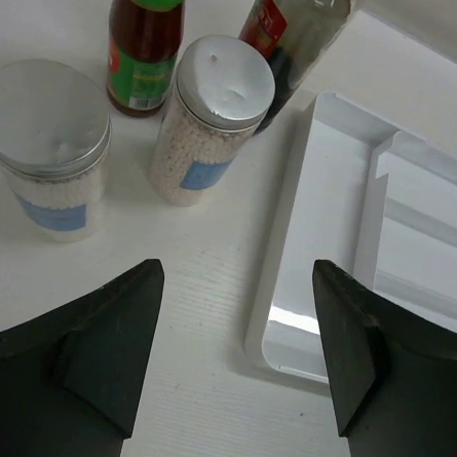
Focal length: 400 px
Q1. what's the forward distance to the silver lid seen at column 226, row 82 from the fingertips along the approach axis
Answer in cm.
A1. 12.6 centimetres

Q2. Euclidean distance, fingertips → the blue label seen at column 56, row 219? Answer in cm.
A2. 15.9 centimetres

